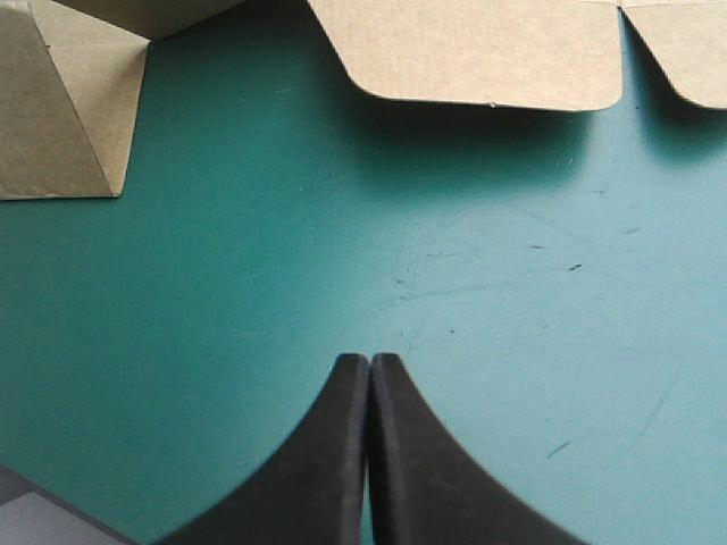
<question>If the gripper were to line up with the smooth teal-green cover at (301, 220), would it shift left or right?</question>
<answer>It's left for the smooth teal-green cover at (301, 220).</answer>
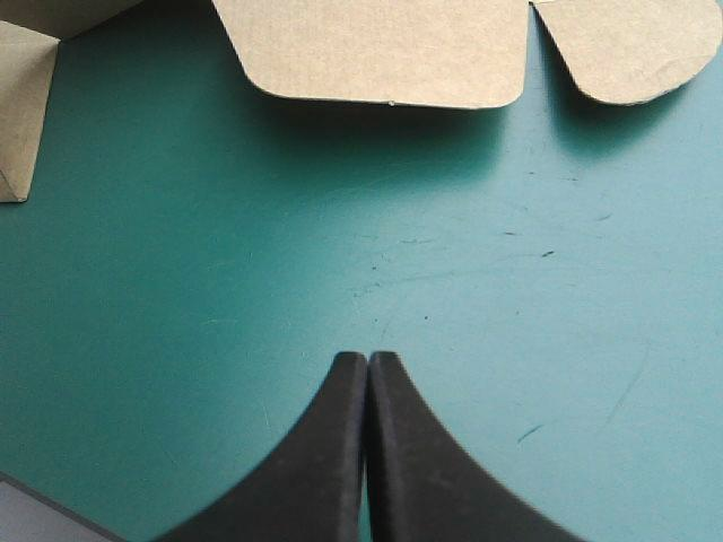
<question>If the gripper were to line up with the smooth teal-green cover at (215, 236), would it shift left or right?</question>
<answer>It's left for the smooth teal-green cover at (215, 236).</answer>
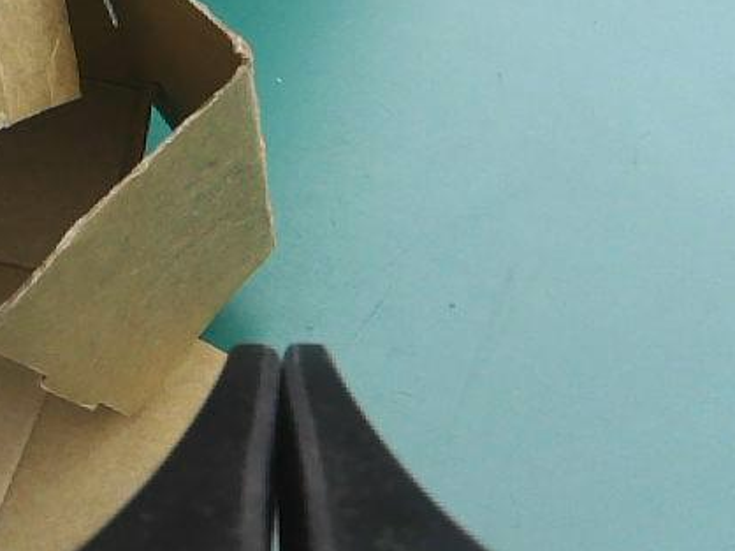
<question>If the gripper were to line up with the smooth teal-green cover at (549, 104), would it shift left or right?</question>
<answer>It's right for the smooth teal-green cover at (549, 104).</answer>
